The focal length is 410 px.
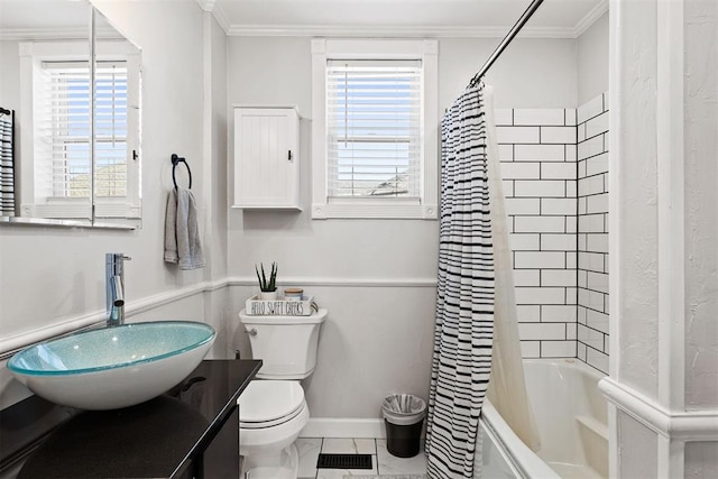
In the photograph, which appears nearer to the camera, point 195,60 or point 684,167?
point 684,167

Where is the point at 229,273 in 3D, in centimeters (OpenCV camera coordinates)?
(-80, 21, 254)

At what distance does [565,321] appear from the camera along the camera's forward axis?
2.45 m

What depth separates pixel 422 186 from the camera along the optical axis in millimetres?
2529

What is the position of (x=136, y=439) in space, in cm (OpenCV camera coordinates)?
(-44, 40, 81)

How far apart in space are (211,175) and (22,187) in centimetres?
126

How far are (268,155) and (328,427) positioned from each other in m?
1.68

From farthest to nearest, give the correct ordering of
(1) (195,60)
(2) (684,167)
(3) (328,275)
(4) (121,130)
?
1. (3) (328,275)
2. (1) (195,60)
3. (4) (121,130)
4. (2) (684,167)

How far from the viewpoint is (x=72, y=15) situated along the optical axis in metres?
1.24

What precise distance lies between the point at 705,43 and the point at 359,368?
7.27 ft

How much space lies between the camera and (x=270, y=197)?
2.32 meters

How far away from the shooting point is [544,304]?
2451 mm

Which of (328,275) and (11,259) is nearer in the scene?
(11,259)

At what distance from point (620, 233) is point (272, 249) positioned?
197 centimetres

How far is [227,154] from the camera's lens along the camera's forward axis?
252 cm

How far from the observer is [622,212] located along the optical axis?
911mm

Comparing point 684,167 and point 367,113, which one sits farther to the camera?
point 367,113

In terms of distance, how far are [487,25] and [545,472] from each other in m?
2.34

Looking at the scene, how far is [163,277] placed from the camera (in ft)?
5.98

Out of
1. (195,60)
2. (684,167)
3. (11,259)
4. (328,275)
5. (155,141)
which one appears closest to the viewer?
(684,167)

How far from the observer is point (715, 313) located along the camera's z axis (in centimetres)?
78

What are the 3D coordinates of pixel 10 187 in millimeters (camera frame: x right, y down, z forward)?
(-864, -128, 1015)

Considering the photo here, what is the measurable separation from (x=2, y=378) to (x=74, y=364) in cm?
15
